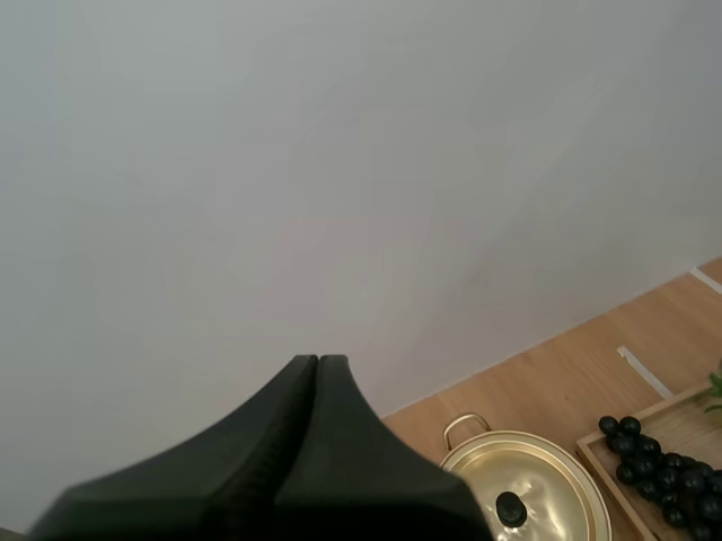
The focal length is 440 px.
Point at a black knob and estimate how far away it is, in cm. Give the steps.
Pixel: (510, 507)
Opposite edges: (496, 509), (526, 509)
Size in the image = 526 - 496 = 30 px
True size ≈ 2.7 cm
Distance = focal length * true size / size in the image = 440 * 2.7 / 30 = 39.6 cm
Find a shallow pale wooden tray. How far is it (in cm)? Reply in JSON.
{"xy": [685, 431], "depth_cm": 47.9}
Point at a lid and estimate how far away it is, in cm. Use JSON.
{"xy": [535, 495], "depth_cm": 42.7}
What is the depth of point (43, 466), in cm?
47.6
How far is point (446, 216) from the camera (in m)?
0.443
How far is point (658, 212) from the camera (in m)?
0.534
